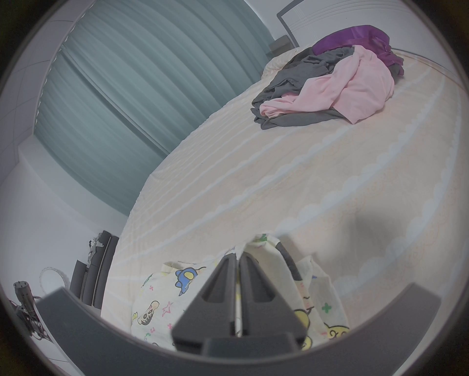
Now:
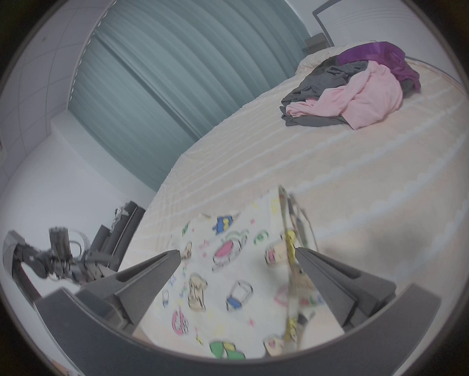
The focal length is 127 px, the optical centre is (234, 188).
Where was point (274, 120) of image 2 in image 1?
[247, 125]
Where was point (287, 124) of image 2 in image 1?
[263, 127]
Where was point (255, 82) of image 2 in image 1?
[221, 91]
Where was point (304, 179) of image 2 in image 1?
[307, 202]
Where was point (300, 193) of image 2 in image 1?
[305, 226]
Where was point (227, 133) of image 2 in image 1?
[194, 147]
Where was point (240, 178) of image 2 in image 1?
[212, 205]
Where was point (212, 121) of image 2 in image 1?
[179, 136]
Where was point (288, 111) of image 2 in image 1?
[262, 111]
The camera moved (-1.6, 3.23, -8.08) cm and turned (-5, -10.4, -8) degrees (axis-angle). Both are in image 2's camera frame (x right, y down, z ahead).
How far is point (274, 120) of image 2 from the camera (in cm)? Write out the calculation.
Same point in image 1: (247, 125)
Lens distortion: too large to triangulate
Estimated depth ≈ 41.2 cm
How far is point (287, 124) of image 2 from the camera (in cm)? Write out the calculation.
Same point in image 1: (263, 127)
Lens distortion: too large to triangulate
Estimated depth ≈ 32.9 cm
